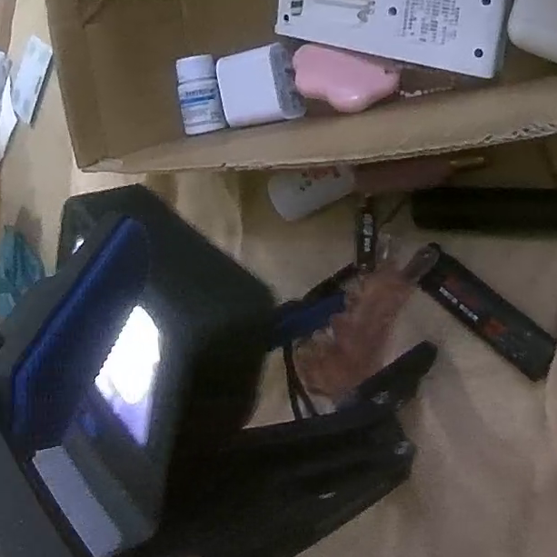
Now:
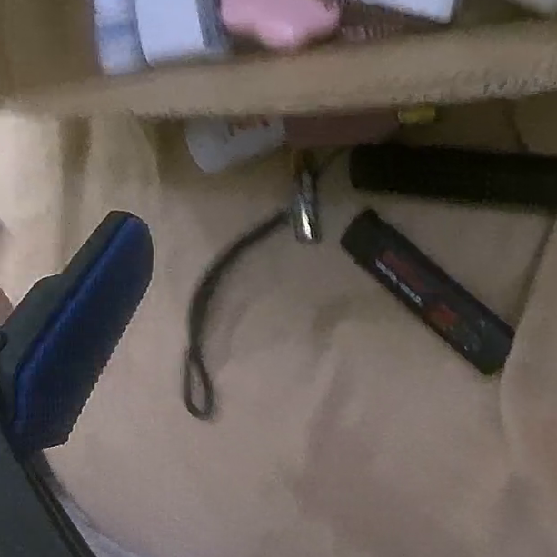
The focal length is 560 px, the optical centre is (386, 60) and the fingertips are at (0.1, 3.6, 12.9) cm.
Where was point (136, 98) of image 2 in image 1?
[219, 157]
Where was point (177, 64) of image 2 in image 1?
[256, 125]
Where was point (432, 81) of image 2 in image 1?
[473, 130]
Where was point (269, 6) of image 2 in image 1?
[336, 73]
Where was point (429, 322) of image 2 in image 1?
[482, 335]
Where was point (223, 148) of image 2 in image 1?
[301, 198]
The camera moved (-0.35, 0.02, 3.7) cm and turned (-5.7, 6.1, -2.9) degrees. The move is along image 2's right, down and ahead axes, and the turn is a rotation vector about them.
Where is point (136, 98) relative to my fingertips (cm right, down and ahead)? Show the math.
In image 1: (219, 157)
Lens distortion: too large to triangulate
Depth ≈ 18.6 cm
Right of the camera ≈ -8.9 cm
Down from the camera ≈ 1.4 cm
From the fingertips = (right, down, depth) - fingertips = (-8.9, 1.4, 18.6) - (0.1, 3.6, 12.9) = (-9.0, -2.2, 5.7) cm
Between the fingers? no
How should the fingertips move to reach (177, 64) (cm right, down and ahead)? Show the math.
In image 1: (256, 125)
Lens distortion: too large to triangulate
Depth ≈ 25.7 cm
Right of the camera ≈ -10.1 cm
Down from the camera ≈ 0.2 cm
From the fingertips = (right, down, depth) - fingertips = (-10.1, 0.2, 25.7) - (0.1, 3.6, 12.9) = (-10.2, -3.4, 12.8) cm
Between the fingers? no
